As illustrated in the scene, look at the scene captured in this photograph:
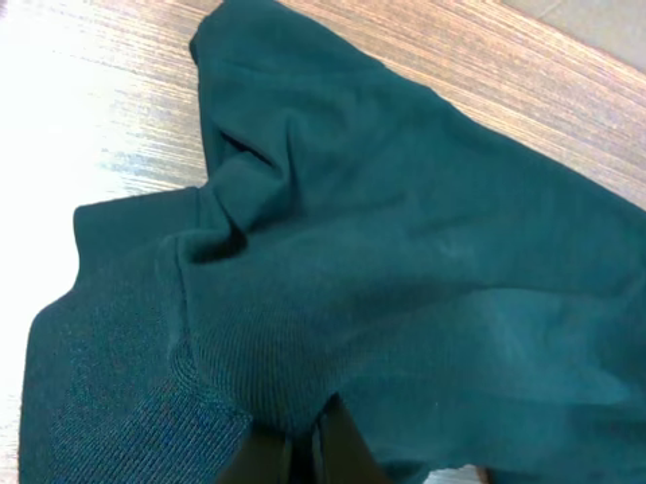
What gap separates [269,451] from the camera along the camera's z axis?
62mm

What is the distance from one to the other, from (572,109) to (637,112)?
0.273ft

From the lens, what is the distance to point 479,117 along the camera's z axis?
14.60 inches

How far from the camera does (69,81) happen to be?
10.63 inches

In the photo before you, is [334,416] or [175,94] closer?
[334,416]

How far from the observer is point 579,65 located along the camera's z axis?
41.6 cm

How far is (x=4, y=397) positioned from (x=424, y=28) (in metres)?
0.40

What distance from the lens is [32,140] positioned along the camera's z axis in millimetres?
259

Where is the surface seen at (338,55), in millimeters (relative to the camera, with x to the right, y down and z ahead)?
(10, -127, 298)

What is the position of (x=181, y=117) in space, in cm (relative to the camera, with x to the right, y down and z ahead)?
(-9.6, -8.4, 29.0)

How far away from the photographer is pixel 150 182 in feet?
0.92

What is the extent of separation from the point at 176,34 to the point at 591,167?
37.1cm

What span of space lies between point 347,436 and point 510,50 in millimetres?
414

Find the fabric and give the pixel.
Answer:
[416,269]

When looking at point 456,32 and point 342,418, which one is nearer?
point 342,418

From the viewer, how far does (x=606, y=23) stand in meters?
0.40

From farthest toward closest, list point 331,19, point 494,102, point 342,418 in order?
point 494,102
point 331,19
point 342,418

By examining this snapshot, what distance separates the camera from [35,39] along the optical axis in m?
0.27
